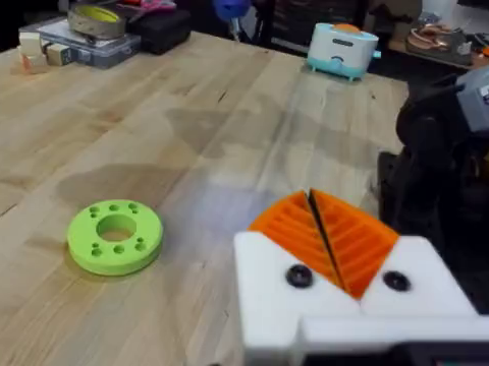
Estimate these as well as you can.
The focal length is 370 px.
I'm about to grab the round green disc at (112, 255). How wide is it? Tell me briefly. I'd put it at 0.08m.
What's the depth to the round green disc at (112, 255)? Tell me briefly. Its depth is about 0.33m.
